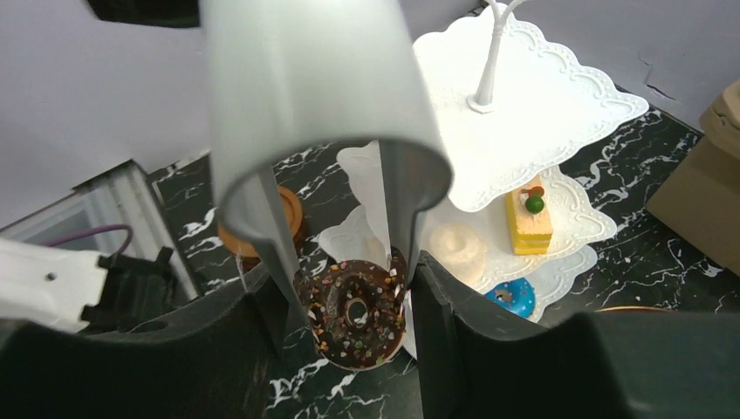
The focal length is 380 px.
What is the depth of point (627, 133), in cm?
56.5
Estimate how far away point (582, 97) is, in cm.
25.4
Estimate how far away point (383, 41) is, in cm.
7.6
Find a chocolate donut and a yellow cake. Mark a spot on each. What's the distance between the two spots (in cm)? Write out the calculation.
Chocolate donut: pixel (355, 294), depth ~ 12.6 cm
Yellow cake: pixel (531, 226), depth ~ 30.5 cm
Gap across the image ~ 13.5 cm
Depth gap = 30.5 - 12.6 = 17.9 cm
Straight-line distance = sqrt(gap across the image**2 + depth gap**2) = sqrt(13.5**2 + 17.9**2) = 22.4 cm
